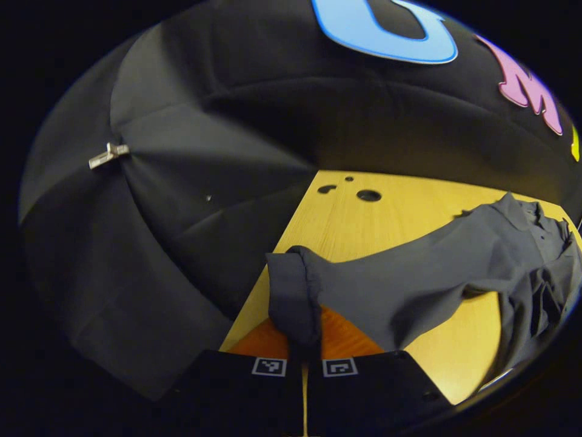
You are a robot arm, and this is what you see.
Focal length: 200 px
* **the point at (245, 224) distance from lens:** 463 millimetres.
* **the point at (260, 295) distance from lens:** 206 millimetres.
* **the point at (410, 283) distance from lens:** 167 millimetres.
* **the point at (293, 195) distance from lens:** 501 millimetres.
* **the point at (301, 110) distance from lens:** 358 millimetres.
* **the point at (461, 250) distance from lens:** 187 millimetres.
